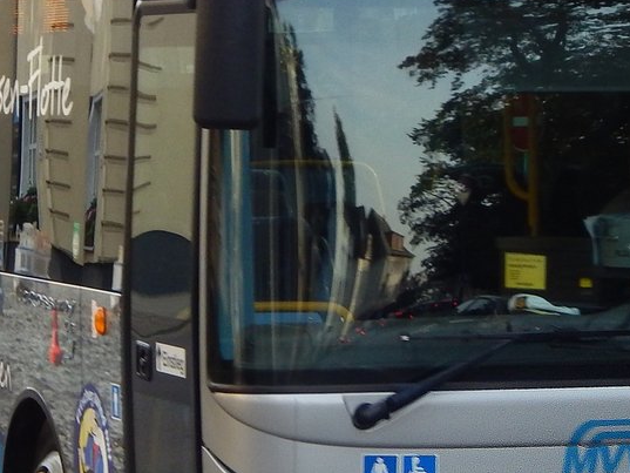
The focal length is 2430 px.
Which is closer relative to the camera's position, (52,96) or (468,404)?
(468,404)

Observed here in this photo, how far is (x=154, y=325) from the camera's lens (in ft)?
24.8

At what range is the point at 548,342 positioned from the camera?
7134 mm

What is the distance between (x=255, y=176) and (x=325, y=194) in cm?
21

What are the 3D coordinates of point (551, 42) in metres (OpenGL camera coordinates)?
(0.70, 0.57, -7.18)

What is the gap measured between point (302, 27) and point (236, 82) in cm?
39

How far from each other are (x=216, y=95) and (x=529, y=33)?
39.9 inches

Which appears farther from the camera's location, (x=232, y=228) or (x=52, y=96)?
(x=52, y=96)

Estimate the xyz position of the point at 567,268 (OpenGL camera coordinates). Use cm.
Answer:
(75, -9, -717)

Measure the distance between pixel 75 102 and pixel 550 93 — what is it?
1953 millimetres

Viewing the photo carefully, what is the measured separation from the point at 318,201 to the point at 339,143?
0.58 ft

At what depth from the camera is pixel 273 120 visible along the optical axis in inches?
276

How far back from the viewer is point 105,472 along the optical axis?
806 cm

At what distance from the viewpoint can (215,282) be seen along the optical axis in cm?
712

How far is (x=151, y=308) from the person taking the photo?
7572mm

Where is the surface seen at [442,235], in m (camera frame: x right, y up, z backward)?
(0.37, 0.00, -7.06)

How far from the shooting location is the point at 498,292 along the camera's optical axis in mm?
7129

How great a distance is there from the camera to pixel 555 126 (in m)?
7.17

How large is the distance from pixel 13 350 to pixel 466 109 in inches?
101

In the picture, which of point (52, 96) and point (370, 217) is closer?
point (370, 217)

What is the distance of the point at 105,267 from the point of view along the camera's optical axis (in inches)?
316
